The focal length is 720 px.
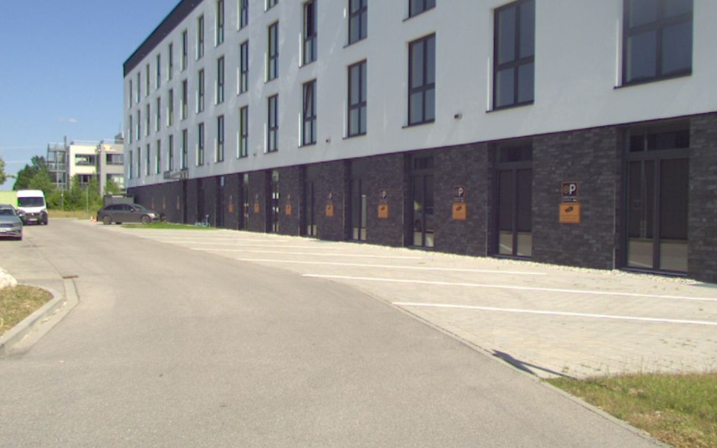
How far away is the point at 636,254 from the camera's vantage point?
14751 mm

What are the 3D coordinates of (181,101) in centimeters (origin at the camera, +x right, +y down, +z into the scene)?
(-1188, -799, 4729)

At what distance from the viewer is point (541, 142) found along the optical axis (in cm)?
1649

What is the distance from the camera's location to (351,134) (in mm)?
25101

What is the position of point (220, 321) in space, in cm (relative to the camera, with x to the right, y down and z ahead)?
(-163, 112, 837)

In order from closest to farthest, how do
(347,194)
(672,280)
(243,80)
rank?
(672,280)
(347,194)
(243,80)

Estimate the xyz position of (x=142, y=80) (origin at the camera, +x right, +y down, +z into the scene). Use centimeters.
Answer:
(-1793, -1154, 5824)

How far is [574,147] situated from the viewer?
51.1 ft

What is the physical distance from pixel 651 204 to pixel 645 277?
1.87 m

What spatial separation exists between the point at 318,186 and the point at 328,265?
11600mm

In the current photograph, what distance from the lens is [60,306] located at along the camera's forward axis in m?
9.35

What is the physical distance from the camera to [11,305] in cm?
884

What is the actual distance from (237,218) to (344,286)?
2525 centimetres

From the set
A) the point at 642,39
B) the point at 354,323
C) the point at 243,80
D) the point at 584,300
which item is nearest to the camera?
the point at 354,323

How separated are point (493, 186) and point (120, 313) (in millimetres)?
11560

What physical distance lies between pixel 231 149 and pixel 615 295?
93.9ft

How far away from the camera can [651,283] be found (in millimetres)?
12338

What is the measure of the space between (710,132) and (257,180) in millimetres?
23298

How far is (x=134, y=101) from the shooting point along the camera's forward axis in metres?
61.7

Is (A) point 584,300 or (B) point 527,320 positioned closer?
(B) point 527,320

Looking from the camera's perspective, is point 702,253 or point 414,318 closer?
point 414,318

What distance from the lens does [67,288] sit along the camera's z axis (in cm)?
1178

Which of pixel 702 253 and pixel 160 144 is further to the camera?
pixel 160 144
